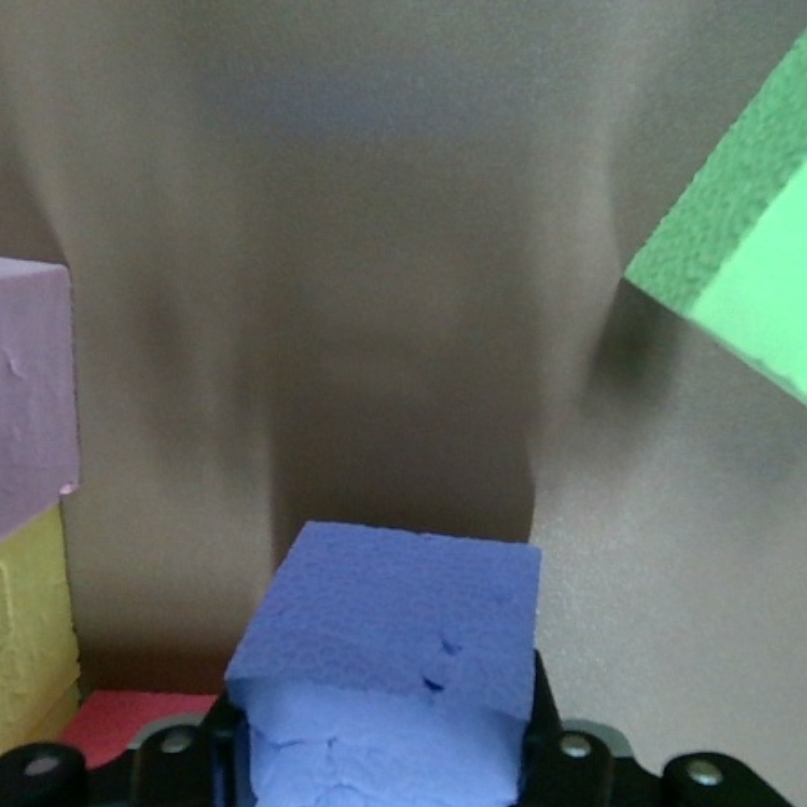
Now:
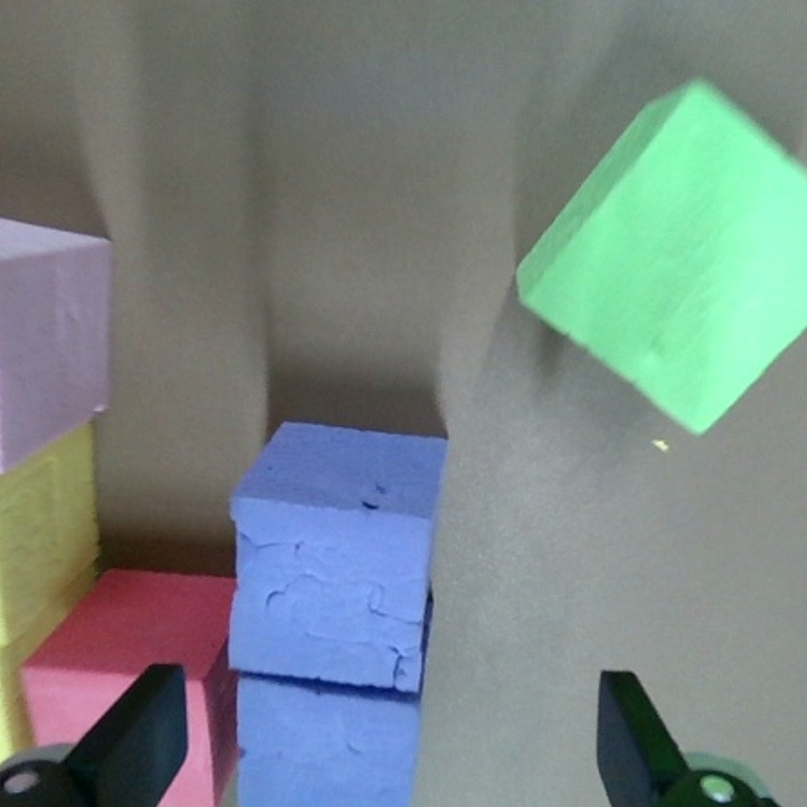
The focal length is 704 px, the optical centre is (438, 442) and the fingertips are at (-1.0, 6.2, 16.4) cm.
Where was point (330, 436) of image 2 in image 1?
[372, 544]
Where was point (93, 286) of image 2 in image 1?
[43, 329]
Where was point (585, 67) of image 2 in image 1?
out of view
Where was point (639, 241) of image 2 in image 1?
out of view
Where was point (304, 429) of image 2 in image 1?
[336, 533]
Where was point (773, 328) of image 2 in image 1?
out of view
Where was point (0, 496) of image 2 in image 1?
out of view
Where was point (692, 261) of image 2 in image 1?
out of view
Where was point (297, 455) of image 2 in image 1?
[327, 580]
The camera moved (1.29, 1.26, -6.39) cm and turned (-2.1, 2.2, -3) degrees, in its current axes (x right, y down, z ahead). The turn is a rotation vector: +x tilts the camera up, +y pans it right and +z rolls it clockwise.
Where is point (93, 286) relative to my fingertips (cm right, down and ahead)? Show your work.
In image 1: (43, 329)
Lens distortion: small
Corrected for the turn = (43, 329) rotated by (2.1, -2.2, 3) degrees = (11, 278)
Parallax in x = 11 - 93 = -82 px
Pixels from centre = 11 - 438 = -427 px
Depth = (focal length × move right - pixels from centre × move ahead) / parallax = (704 × 1.29 - (-427) × (-6.39)) / (-82) = (908.16 - 2728.53) / (-82) = -1820.37 / (-82) = 22.2 cm
Right of the camera = (x - centre x) × depth / focal length = (93 - 438) × 22.2 / 704 = -10.9 cm
Down from the camera = (y - centre y) × depth / focal length = (286 - 442) × 22.2 / 704 = -4.9 cm
Offset = (right, down, depth) - fingertips = (-10.9, -4.9, 22.2) - (-1.0, 6.2, 16.4) = (-9.9, -11.1, 5.8) cm
Would the fingertips close on that exact spot? no
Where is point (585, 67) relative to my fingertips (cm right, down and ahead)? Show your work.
In image 1: out of view, so can't triangulate
Depth by eye ≈ 20.2 cm
Right of the camera ≈ 4.3 cm
Down from the camera ≈ -10.9 cm
Offset = (right, down, depth) - fingertips = (4.3, -10.9, 20.2) - (-1.0, 6.2, 16.4) = (5.3, -17.1, 3.8) cm
Would the fingertips close on that exact spot? no
